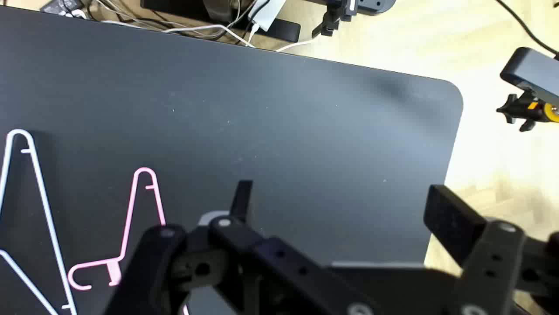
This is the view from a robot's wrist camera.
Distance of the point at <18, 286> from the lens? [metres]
0.617
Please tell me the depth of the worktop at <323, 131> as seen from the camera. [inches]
24.3
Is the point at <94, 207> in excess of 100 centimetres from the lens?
Nope.
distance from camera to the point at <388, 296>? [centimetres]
8.5
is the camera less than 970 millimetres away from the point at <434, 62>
Nope.
